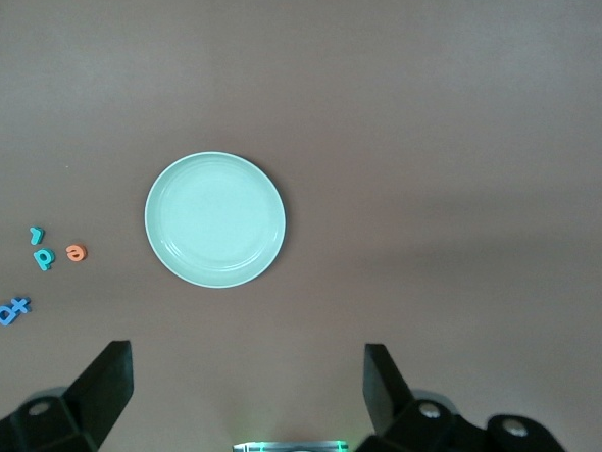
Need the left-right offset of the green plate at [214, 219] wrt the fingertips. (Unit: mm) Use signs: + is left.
78

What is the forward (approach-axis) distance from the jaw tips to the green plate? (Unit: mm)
417

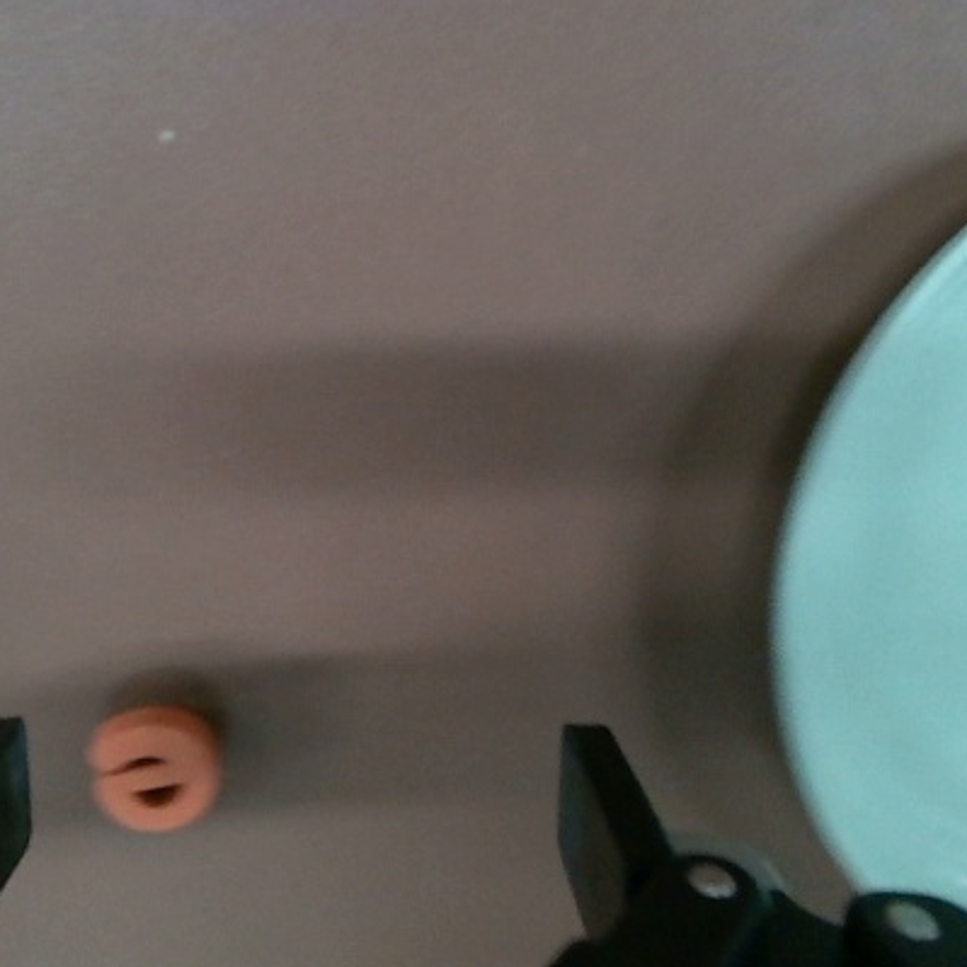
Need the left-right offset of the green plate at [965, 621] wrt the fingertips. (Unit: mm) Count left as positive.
-146

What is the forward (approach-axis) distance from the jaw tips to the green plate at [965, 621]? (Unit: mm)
44

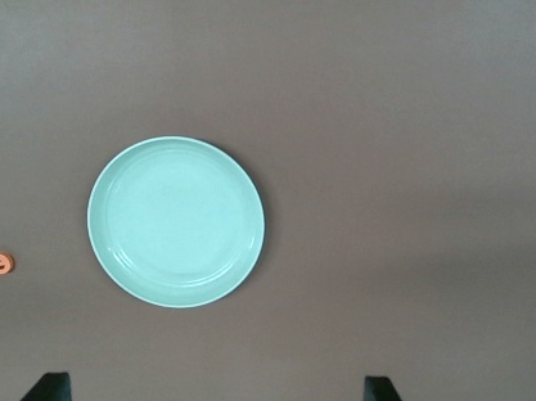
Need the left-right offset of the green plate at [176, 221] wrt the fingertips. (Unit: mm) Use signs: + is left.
76

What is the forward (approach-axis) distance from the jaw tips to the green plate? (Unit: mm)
417

